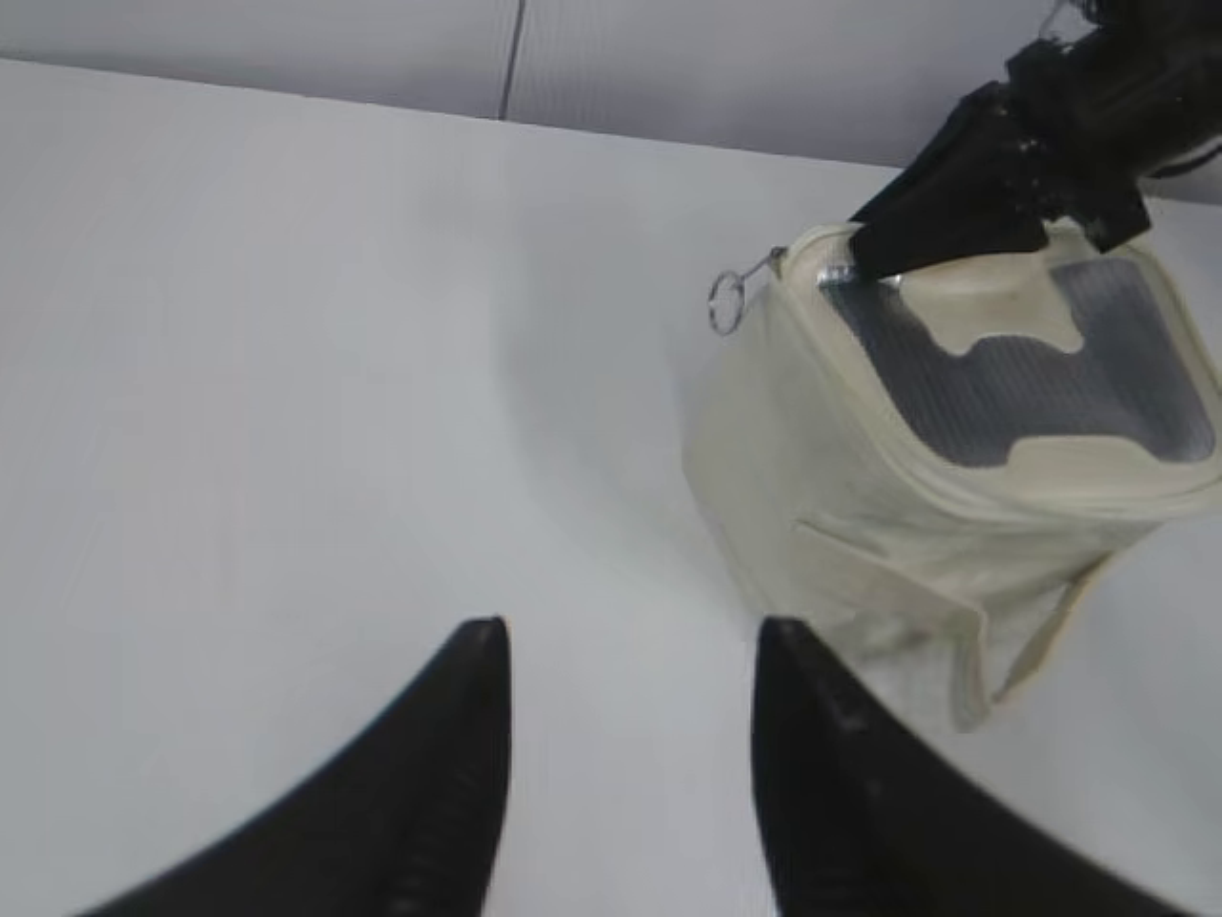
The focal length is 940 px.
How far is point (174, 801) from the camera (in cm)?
32.7
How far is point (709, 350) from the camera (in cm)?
52.8
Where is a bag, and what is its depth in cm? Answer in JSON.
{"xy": [927, 449], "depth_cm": 31.9}
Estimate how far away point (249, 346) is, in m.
0.457
